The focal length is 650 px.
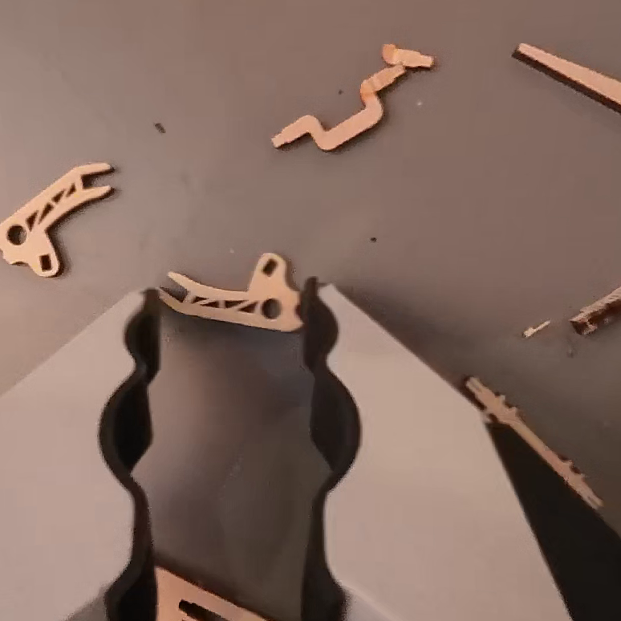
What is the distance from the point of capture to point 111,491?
78mm

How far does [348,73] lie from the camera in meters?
0.156

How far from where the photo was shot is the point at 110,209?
0.154 meters

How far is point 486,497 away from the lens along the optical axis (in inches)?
3.27

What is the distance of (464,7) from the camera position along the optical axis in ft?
0.514

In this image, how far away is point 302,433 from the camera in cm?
15.7
